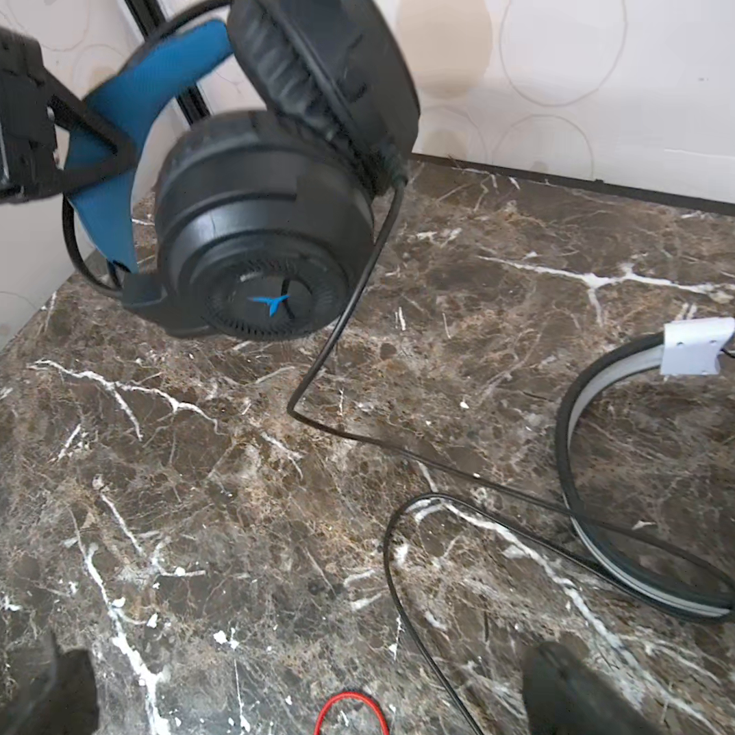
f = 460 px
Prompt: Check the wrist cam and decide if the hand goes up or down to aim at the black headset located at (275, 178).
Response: Up.

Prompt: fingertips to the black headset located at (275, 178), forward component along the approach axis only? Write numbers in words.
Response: Five inches.

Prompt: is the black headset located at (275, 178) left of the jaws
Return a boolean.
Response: True

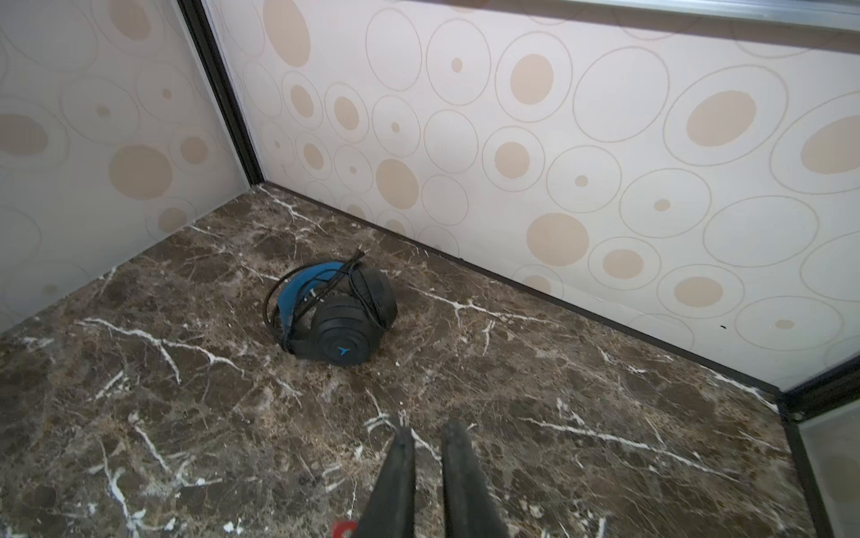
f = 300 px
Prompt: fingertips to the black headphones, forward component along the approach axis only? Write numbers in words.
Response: Eleven inches.

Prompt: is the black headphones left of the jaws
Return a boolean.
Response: True

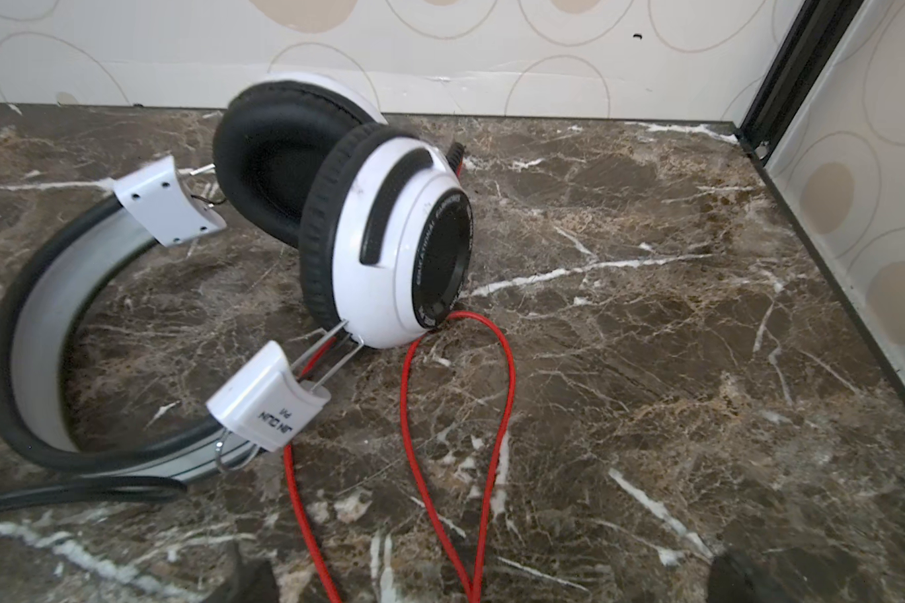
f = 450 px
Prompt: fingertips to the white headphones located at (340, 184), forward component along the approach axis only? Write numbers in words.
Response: Five inches.

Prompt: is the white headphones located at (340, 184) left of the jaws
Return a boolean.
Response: True

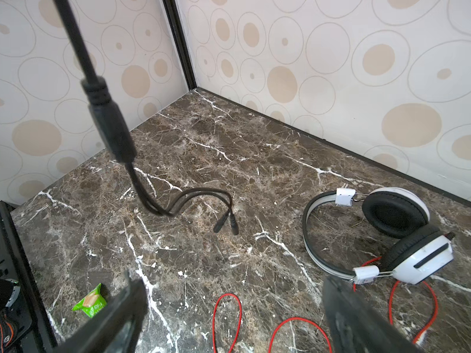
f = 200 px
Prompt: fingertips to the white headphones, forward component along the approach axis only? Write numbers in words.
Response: Nine inches.

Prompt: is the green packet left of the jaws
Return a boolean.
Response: True

